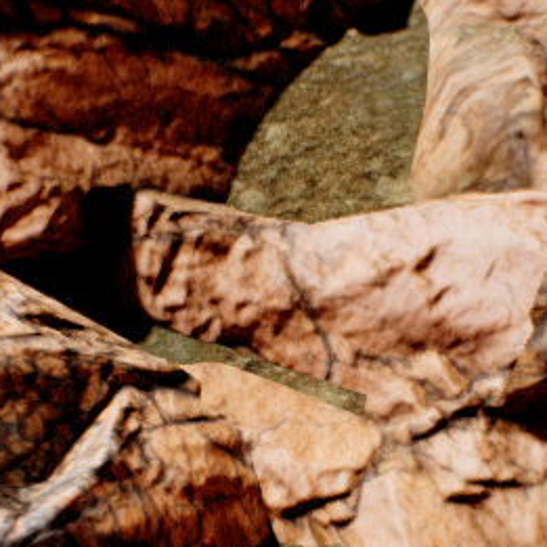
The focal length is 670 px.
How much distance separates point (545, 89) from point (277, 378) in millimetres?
10169

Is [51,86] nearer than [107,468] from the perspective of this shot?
No

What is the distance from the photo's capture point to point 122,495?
12404 millimetres

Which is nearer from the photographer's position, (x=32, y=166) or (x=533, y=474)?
(x=533, y=474)

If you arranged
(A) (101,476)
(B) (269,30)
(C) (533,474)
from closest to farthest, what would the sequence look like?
(A) (101,476)
(C) (533,474)
(B) (269,30)

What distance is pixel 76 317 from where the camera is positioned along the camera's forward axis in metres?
17.7

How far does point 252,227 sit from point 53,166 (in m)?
5.52

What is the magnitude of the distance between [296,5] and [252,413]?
1373cm

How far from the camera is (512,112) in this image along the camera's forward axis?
17576 mm

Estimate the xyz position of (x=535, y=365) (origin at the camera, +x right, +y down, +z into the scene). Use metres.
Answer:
(5.69, 2.10, 14.46)

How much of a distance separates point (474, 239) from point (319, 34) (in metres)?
10.3

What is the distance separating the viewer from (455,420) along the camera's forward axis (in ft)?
49.4

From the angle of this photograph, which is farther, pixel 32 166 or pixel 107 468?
pixel 32 166

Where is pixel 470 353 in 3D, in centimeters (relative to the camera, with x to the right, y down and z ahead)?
(457, 196, 1548)

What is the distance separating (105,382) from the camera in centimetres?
1467

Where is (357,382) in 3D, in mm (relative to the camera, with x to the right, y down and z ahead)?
(2107, 2861, 16725)

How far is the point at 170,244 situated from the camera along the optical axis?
18.6 m

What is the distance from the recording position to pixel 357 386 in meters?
16.7

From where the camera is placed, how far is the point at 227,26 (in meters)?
21.9

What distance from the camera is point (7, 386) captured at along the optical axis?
1357cm

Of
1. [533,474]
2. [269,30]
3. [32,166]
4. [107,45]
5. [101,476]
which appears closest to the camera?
[101,476]

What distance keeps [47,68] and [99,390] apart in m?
9.60

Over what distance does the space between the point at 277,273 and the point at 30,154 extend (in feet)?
24.0
